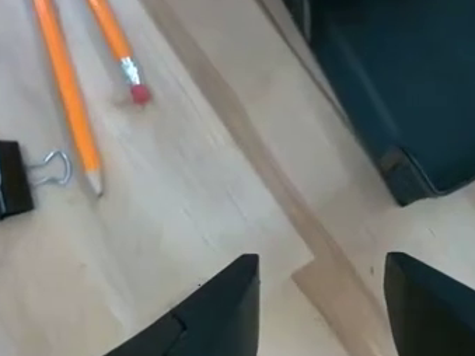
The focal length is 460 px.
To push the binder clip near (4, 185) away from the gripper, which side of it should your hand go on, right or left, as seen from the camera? right
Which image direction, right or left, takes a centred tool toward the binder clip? left
